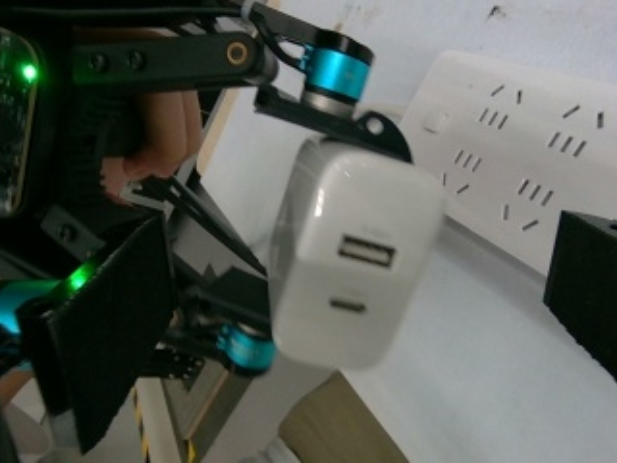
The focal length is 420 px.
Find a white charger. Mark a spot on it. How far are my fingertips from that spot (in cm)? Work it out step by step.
Where the fingertips would meet: at (350, 263), depth ≈ 11.2 cm
White charger: at (359, 220), depth ≈ 7.4 cm
Ahead = object depth - fingertip depth = 7.4 - 11.2 = -3.8 cm
Right of the fingertips ≈ -0.1 cm
Down from the fingertips ≈ -1.0 cm
Total distance = √(ahead² + right² + down²) = √((-3.8)² + (-0.1)² + (-1.0)²) = 3.9 cm
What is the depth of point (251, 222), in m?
0.426
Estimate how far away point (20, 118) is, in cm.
9.5
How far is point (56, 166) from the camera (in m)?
0.106
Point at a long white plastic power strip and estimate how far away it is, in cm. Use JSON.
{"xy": [540, 141], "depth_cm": 19.9}
